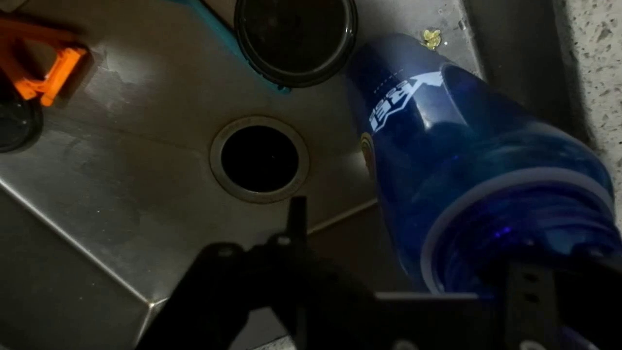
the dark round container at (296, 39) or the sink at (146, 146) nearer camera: dark round container
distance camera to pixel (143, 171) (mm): 416
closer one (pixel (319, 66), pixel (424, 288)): pixel (424, 288)
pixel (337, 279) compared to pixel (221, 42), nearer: pixel (337, 279)
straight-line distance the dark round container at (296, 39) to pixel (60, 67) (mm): 222
